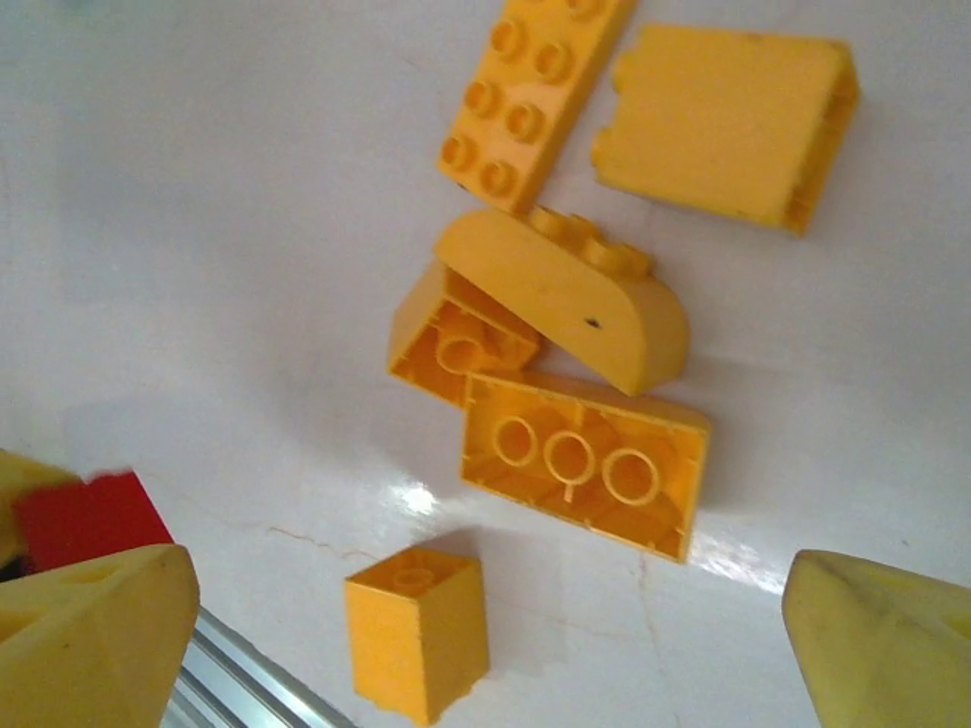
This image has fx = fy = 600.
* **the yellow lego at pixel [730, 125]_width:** 31 millimetres
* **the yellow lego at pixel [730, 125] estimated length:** 48 millimetres
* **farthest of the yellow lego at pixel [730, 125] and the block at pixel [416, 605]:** The block
